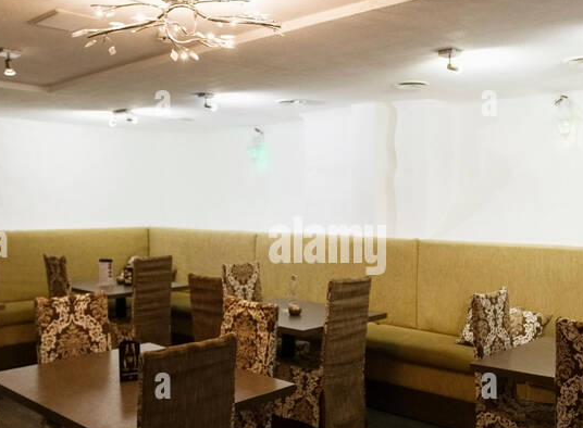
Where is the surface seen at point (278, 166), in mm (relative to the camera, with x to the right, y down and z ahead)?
(-126, -511, 7774)

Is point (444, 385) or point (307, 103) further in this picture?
point (307, 103)

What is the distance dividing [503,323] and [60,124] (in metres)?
5.83

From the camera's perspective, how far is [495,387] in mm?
3283

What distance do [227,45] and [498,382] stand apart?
86.1 inches

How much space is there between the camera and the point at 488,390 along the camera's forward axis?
3290 mm

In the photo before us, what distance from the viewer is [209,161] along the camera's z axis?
850 centimetres

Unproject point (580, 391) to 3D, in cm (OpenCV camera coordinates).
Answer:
(119, 73, 259)

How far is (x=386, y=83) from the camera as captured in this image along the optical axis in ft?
17.2

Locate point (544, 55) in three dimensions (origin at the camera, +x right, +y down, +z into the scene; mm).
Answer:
(1566, -955, 4138)

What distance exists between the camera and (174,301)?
7.14 metres

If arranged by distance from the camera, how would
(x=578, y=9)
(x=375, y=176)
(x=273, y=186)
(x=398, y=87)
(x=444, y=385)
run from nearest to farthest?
(x=578, y=9), (x=444, y=385), (x=398, y=87), (x=375, y=176), (x=273, y=186)

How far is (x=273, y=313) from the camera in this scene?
3.35 metres

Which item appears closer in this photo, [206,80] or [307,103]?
[206,80]

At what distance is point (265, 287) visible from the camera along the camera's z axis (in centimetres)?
678

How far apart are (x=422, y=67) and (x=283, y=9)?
1.51m

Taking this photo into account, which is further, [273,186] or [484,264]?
[273,186]

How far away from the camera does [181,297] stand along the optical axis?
23.8 ft

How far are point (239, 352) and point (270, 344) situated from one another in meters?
0.21

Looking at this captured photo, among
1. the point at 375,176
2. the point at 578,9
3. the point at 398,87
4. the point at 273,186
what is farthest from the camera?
the point at 273,186

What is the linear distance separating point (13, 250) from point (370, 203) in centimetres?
384

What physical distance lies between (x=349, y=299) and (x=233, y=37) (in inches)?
67.0

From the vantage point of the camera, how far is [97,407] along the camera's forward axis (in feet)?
8.17
